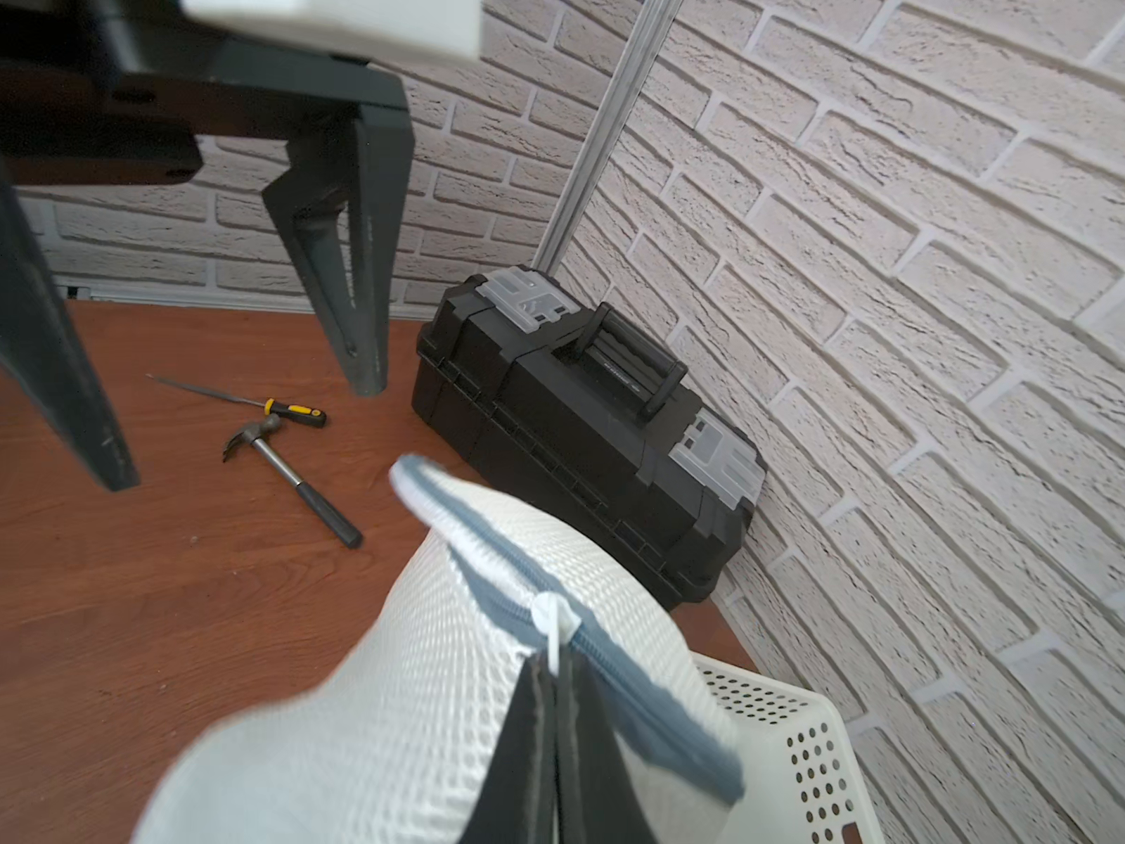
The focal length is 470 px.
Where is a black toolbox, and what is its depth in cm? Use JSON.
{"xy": [555, 397], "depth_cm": 49.1}
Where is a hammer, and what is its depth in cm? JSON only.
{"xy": [255, 432], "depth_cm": 48.1}
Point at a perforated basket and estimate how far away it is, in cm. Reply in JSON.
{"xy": [808, 801], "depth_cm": 46.4}
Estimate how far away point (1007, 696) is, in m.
0.434
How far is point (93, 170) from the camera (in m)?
0.124
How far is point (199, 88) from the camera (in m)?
0.104
